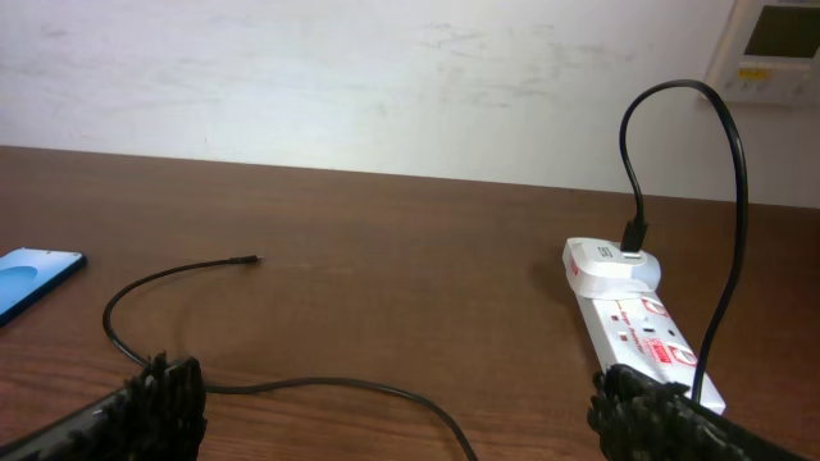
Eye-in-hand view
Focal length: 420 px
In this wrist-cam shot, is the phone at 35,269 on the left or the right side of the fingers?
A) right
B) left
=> B
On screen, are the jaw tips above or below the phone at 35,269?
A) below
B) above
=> A
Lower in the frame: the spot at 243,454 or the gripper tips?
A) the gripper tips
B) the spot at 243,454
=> B
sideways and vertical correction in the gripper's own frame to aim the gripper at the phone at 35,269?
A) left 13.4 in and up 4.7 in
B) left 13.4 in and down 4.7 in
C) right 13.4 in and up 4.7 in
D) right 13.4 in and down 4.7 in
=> B
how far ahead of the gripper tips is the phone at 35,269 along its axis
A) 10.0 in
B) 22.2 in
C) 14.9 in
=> A
